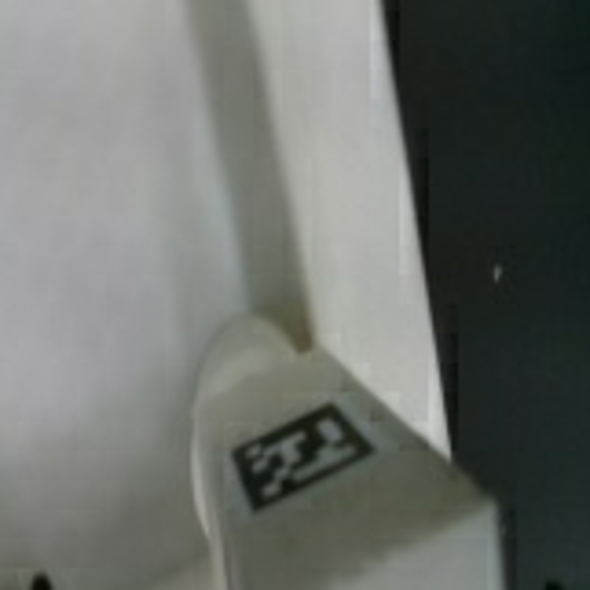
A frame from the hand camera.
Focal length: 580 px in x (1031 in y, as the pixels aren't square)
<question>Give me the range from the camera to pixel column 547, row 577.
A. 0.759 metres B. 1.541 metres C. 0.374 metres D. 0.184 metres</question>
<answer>D. 0.184 metres</answer>
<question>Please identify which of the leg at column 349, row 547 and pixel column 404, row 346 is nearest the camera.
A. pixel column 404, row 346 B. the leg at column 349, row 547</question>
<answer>B. the leg at column 349, row 547</answer>
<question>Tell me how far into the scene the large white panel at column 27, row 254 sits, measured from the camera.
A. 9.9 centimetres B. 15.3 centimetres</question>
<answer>B. 15.3 centimetres</answer>
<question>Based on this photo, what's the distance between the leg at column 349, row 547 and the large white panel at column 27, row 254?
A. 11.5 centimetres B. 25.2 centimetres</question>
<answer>A. 11.5 centimetres</answer>
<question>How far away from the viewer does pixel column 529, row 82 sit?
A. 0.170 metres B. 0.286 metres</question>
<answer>A. 0.170 metres</answer>
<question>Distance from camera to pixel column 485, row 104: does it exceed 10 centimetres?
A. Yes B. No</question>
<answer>A. Yes</answer>
